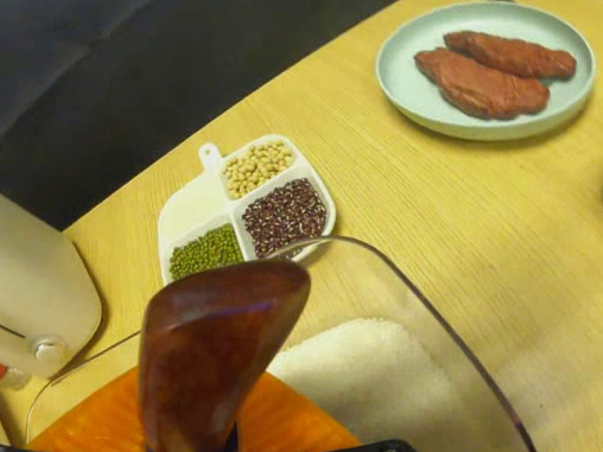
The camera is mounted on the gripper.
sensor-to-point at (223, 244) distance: 306 mm
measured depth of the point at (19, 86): 374 mm
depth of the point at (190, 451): 75 mm
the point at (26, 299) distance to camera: 232 mm
